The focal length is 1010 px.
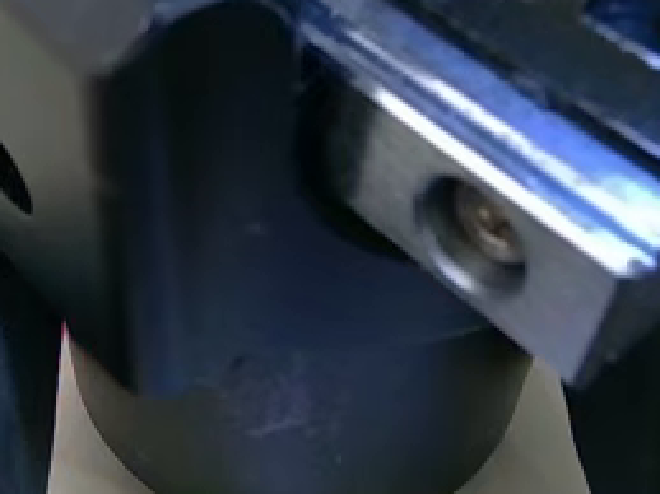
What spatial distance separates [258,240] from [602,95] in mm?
21

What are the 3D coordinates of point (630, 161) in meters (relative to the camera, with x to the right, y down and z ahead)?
(0.016, -0.005, 0.054)

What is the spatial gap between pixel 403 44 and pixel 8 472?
0.133 ft

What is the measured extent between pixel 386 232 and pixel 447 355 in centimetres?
2.0

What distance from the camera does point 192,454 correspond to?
81 mm

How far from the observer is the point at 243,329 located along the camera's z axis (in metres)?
0.07

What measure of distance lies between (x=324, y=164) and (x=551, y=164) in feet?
0.04

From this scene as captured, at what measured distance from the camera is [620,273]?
5.2cm

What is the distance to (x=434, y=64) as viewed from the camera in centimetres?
5.4

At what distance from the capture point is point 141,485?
3.71 inches

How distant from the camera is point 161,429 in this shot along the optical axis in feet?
0.26

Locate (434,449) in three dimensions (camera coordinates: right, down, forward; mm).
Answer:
(8, 16, 83)

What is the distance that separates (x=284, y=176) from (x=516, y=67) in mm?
14

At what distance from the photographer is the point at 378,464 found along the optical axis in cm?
8.2

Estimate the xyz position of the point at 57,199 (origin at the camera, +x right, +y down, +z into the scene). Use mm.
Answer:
(-16, -3, 58)

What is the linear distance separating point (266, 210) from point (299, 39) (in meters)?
0.01

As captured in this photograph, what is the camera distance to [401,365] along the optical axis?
7.5 cm

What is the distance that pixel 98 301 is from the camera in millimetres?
61
